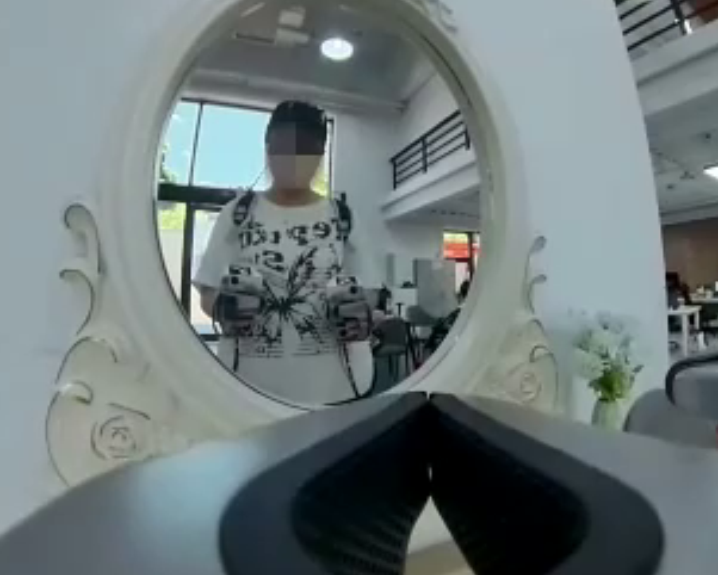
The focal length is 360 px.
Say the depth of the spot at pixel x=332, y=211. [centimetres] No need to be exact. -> That's 47 cm.
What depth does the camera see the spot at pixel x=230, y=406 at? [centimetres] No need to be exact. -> Close to 38 cm.
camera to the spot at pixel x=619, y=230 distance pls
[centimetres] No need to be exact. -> Approximately 65 cm.
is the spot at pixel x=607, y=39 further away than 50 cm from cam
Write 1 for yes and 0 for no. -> 1
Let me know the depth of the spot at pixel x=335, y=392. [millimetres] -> 455 mm or so.
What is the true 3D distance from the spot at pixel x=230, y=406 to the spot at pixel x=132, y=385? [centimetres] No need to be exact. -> The distance is about 10 cm.
